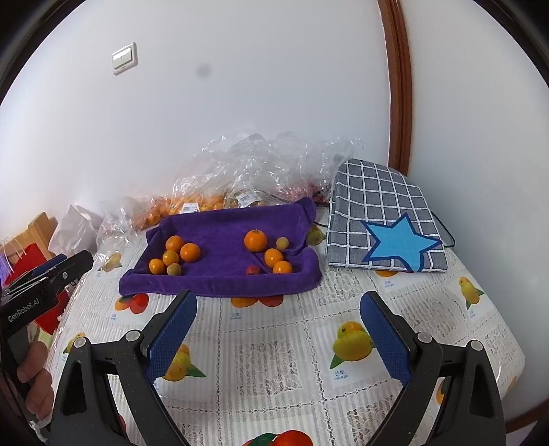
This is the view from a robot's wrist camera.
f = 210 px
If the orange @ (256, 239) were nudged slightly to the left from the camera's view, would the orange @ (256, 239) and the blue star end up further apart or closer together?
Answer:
further apart
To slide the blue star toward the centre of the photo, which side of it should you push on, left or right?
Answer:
right
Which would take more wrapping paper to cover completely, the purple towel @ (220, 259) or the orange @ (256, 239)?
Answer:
the purple towel
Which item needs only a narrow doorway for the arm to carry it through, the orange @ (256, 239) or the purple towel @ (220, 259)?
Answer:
the orange
